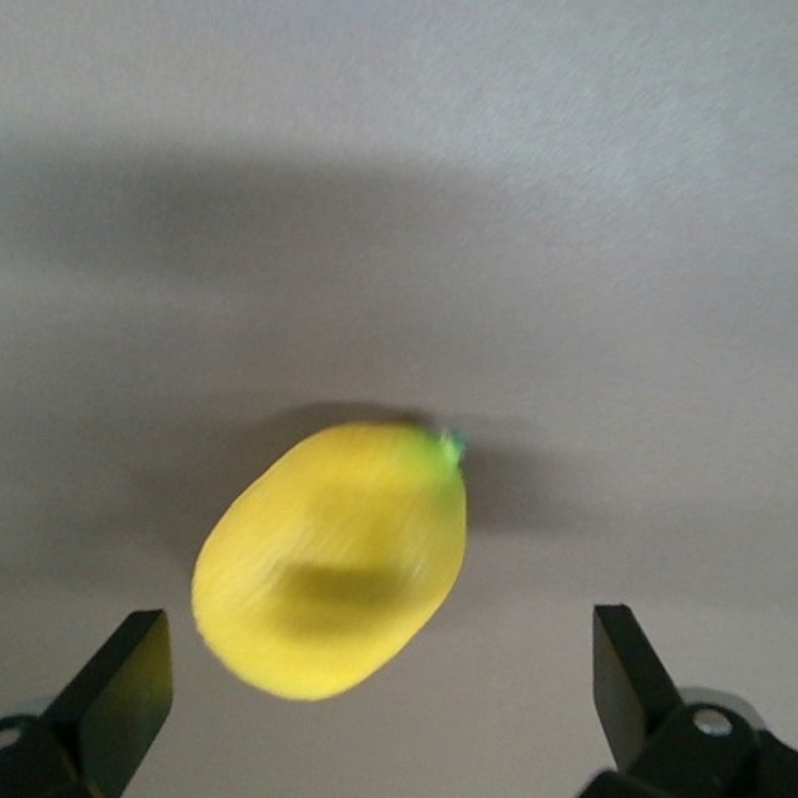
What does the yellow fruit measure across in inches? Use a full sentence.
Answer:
A gripper closing on the yellow fruit needs an opening of about 2.2 inches.
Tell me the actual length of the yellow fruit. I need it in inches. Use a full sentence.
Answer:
Measured end to end, the yellow fruit is approximately 3.3 inches.
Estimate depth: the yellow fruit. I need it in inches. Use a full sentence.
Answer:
The distance from the camera to the yellow fruit is 6.6 inches.
